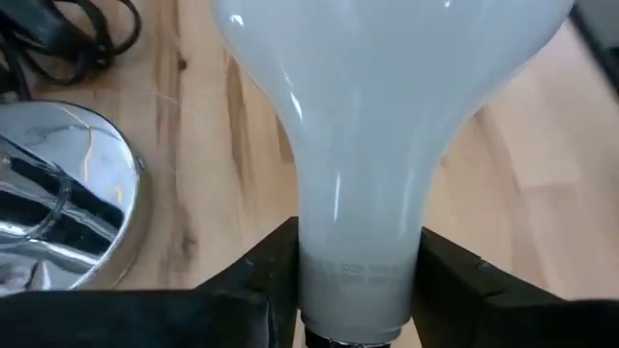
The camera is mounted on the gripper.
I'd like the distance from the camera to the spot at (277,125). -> 17.2 cm
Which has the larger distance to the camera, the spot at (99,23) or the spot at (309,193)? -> The spot at (99,23)
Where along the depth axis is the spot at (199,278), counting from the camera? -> 13.9 cm
